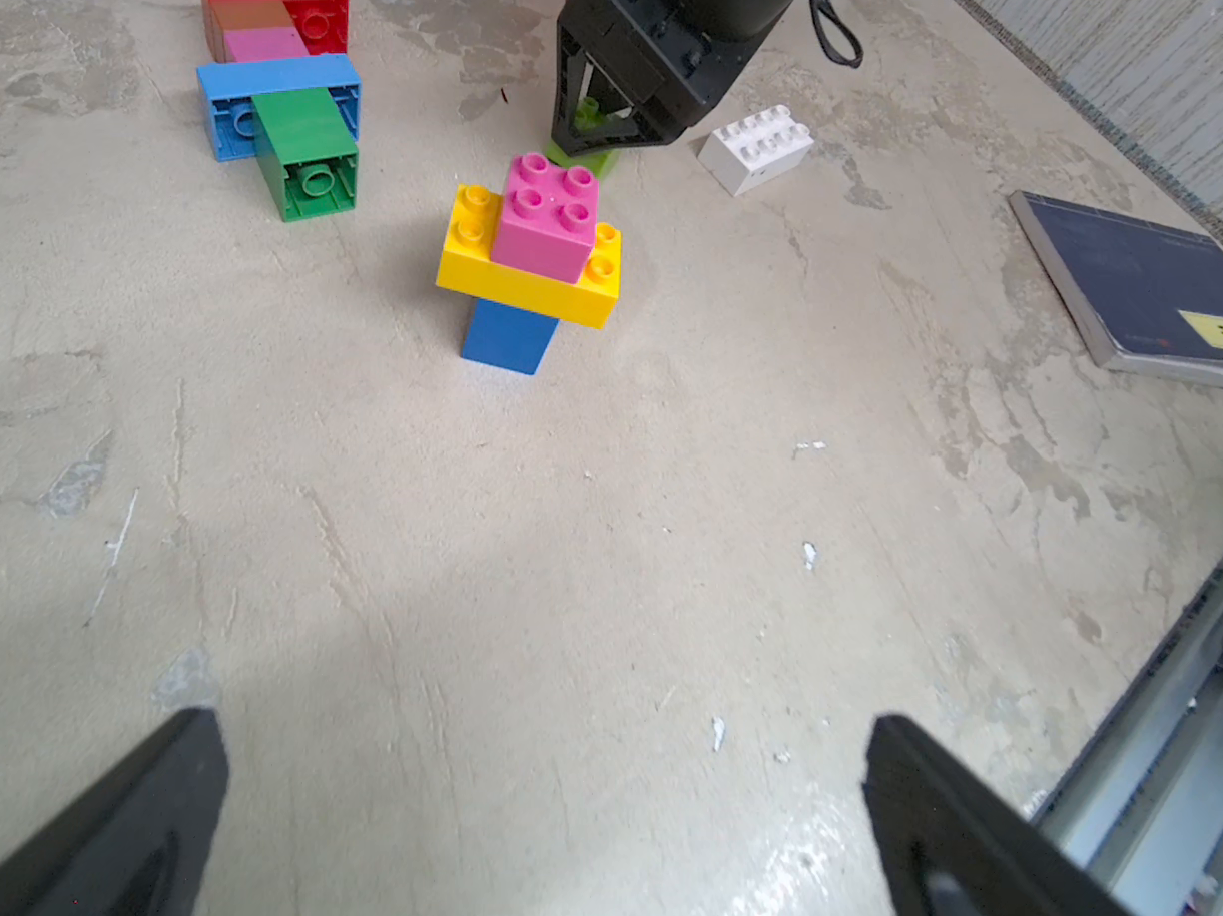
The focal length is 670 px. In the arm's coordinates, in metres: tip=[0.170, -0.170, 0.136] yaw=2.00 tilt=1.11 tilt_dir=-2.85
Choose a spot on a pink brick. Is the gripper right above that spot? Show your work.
Pink brick: pixel (546, 230)
Where the gripper would land: (439, 811)
Gap right in the image ≈ 0.010 m
Gap up in the image ≈ 0.143 m
Image right, in the arm's axes = (cos(yaw), sin(yaw)) = (cos(2.00), sin(2.00)) = (-0.416, 0.909)
Image up, in the arm's axes = (-sin(yaw), cos(yaw)) = (-0.909, -0.416)
Move = gap right × image right + gap up × image up = 0.010 × (-0.416, 0.909) + 0.143 × (-0.909, -0.416) = (-0.134, -0.050) m
New position = tip + move = (0.170, -0.170) + (-0.134, -0.050) = (0.036, -0.220) m
Length of the move = √((-0.134)² + (-0.050)²) = 0.143 m
Lined up (within 0.02 m)? 0.143 ≥ 0.02, so no
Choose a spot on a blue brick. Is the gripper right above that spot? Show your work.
Blue brick: pixel (513, 335)
Where the gripper would land: (439, 811)
Gap right in the image ≈ 0.011 m
Gap up in the image ≈ 0.144 m
Image right, in the arm's axes = (cos(yaw), sin(yaw)) = (cos(2.00), sin(2.00)) = (-0.416, 0.909)
Image up, in the arm's axes = (-sin(yaw), cos(yaw)) = (-0.909, -0.416)
Move = gap right × image right + gap up × image up = 0.011 × (-0.416, 0.909) + 0.144 × (-0.909, -0.416) = (-0.135, -0.050) m
New position = tip + move = (0.170, -0.170) + (-0.135, -0.050) = (0.035, -0.220) m
Length of the move = √((-0.135)² + (-0.050)²) = 0.144 m
Lined up (within 0.02 m)? 0.144 ≥ 0.02, so no
